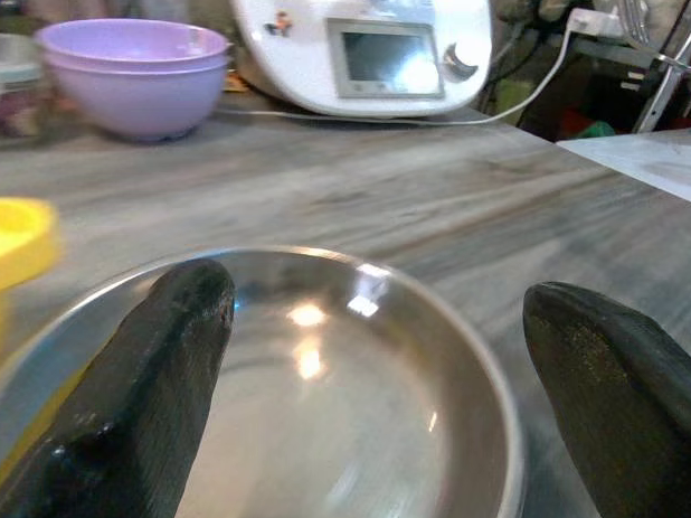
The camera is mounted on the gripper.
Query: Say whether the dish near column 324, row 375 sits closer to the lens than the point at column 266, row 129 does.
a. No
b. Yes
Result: b
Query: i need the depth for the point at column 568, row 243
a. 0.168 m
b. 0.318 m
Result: b
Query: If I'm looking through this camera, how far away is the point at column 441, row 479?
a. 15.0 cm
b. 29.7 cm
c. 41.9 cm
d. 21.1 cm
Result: a
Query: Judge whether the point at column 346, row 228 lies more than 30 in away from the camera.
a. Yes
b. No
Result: b
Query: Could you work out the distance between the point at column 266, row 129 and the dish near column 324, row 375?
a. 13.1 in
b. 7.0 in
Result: a
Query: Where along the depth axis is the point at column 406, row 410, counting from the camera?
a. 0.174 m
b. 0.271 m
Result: a
